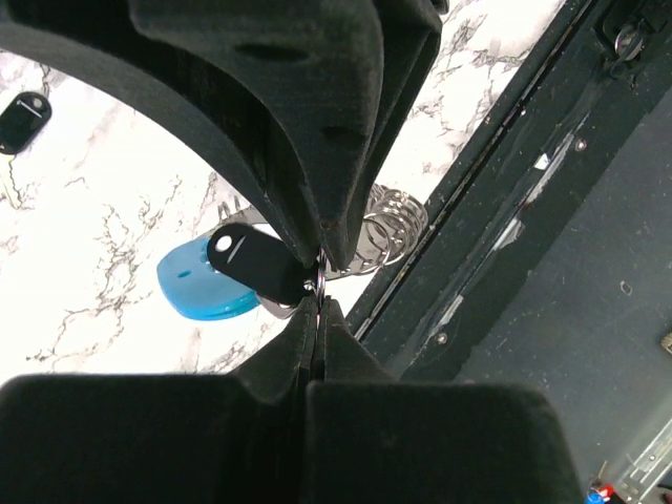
the key at (24,118) side relative to gripper (left/right) = left
the key at (24,118) forward distance from tips along the gripper's pointing direction (inches) = 6.8
